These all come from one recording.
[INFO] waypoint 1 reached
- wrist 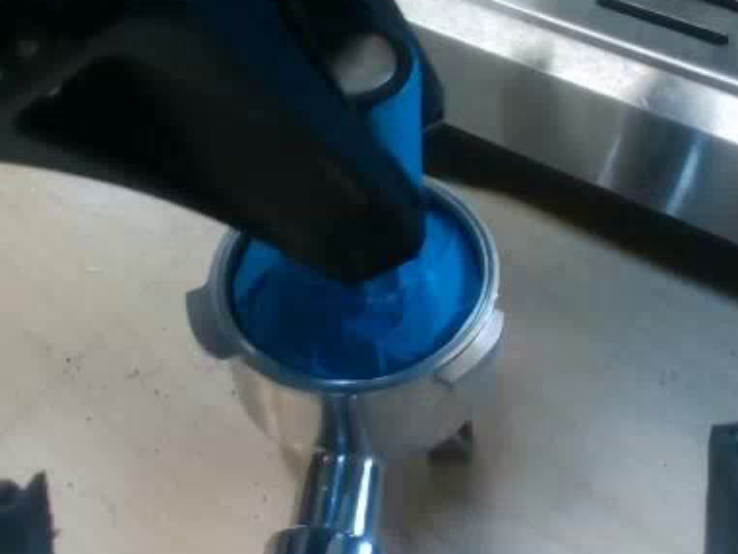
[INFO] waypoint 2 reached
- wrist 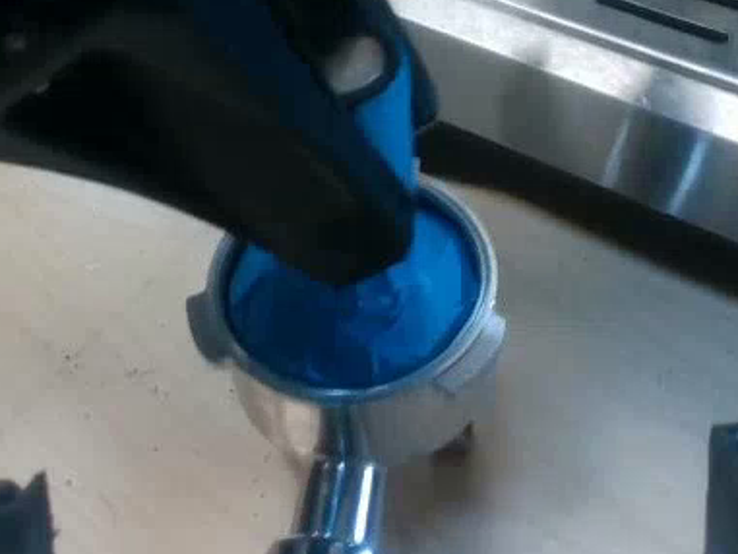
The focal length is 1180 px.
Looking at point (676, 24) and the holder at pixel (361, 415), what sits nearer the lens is the holder at pixel (361, 415).
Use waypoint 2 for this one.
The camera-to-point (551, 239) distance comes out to 0.335 metres.
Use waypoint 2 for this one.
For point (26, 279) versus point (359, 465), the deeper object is point (26, 279).
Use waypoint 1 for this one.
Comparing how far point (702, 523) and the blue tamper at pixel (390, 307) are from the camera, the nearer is the blue tamper at pixel (390, 307).
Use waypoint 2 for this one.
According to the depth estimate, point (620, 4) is 0.315 metres from the camera.
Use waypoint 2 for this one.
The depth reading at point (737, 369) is 0.299 metres.
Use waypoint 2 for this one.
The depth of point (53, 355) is 0.317 metres.
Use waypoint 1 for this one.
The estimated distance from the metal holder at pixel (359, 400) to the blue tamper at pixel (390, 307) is 0.019 metres.
